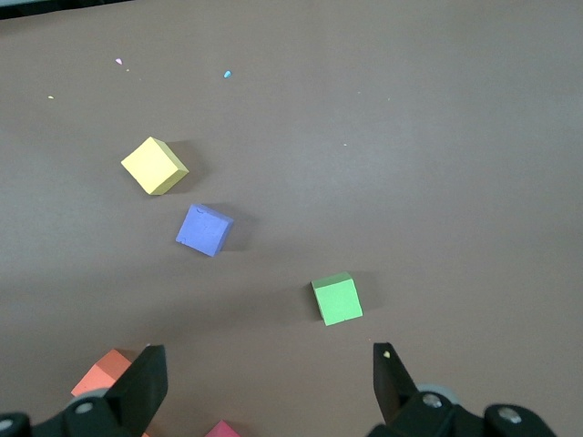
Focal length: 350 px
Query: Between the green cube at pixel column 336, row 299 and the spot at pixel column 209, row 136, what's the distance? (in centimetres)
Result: 32.8
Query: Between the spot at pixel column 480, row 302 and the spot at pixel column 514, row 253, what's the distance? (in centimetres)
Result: 9.9
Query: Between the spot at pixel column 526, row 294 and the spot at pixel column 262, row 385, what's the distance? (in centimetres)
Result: 47.0
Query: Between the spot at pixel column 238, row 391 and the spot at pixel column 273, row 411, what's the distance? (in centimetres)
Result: 7.0
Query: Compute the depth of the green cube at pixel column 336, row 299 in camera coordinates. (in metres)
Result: 0.529
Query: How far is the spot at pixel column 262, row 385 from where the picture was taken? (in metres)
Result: 0.595
